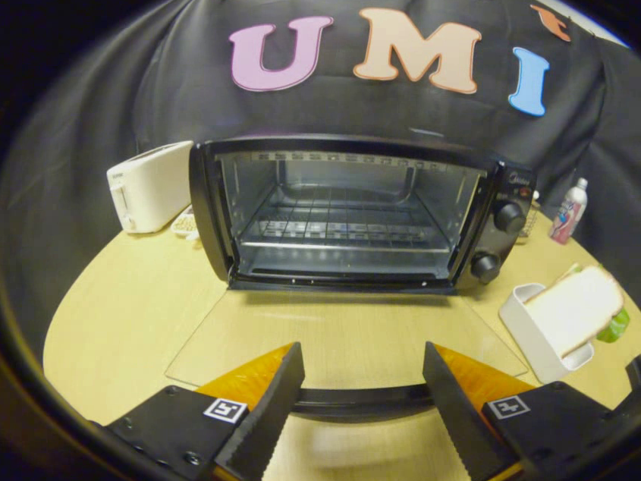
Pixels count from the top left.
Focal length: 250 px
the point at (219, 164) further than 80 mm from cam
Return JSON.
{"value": true}
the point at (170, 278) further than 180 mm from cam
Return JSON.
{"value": true}
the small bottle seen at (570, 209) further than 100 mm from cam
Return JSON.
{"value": true}
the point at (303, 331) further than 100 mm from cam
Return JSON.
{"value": true}
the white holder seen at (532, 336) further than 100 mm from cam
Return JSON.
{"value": true}
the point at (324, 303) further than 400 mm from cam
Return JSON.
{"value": false}
